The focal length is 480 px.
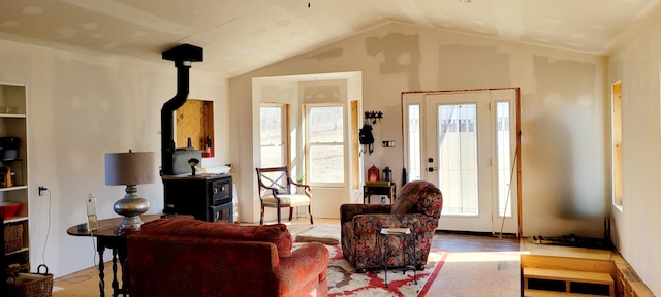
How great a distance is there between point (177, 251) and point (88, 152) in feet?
9.44

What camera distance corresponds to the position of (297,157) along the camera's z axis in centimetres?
841

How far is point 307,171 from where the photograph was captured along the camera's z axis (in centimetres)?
848

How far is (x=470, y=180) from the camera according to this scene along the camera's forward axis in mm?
6680

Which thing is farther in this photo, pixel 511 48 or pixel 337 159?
pixel 337 159

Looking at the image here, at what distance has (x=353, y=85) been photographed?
784 cm

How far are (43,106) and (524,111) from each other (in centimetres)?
567

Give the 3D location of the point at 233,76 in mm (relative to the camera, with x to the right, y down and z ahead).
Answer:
(-1554, -1155, 7727)

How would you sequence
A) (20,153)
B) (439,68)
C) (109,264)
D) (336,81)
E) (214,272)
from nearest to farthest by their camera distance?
1. (214,272)
2. (20,153)
3. (109,264)
4. (439,68)
5. (336,81)

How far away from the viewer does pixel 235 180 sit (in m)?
7.81

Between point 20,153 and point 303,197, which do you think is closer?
point 20,153

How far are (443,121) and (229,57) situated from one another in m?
3.13

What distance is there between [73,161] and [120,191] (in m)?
0.75

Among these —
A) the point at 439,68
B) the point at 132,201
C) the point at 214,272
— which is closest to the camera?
the point at 214,272

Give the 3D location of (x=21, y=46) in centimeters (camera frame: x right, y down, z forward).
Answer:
(-296, -97, 460)

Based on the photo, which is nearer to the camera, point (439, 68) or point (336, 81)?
point (439, 68)

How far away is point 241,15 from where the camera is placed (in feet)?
17.3

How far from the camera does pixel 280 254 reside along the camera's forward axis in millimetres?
3010

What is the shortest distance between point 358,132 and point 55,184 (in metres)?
4.21

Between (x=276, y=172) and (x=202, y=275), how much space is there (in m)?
5.12

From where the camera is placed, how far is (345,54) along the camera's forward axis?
7.21 meters

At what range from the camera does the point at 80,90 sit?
17.0ft

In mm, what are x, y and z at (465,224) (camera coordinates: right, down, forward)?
(1884, 1061, 6711)
